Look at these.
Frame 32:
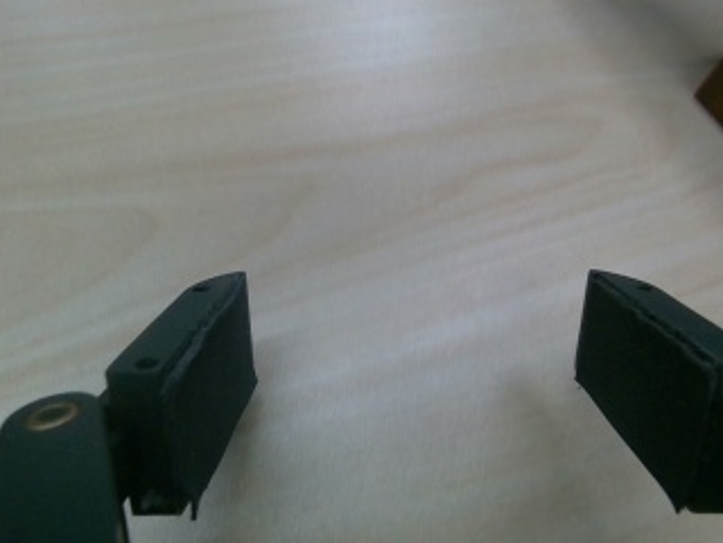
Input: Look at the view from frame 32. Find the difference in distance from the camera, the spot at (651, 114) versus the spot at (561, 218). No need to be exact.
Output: Roughly 1 inch
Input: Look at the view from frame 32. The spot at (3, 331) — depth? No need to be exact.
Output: Roughly 5 inches
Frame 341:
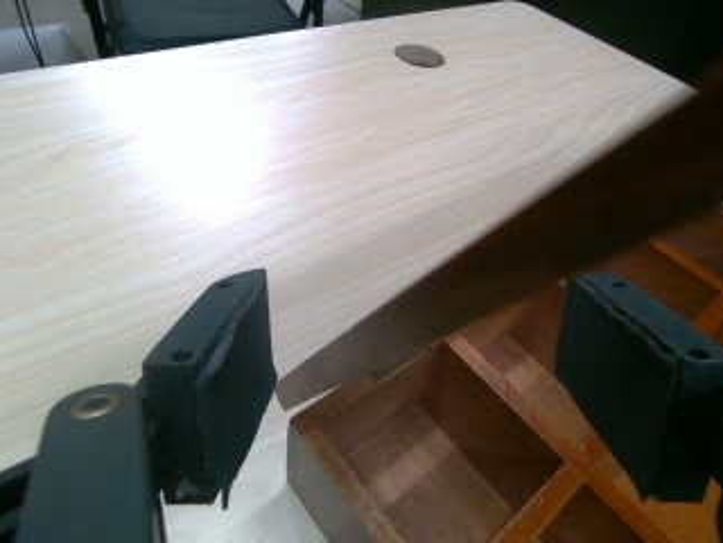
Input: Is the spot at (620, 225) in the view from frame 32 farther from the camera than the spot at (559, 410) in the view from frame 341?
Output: No
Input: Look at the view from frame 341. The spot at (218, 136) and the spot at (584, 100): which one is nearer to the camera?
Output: The spot at (218, 136)
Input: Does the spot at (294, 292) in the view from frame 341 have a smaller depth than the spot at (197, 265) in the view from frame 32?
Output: No
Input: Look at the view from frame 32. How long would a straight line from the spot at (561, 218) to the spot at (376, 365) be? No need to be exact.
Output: Roughly 3 inches
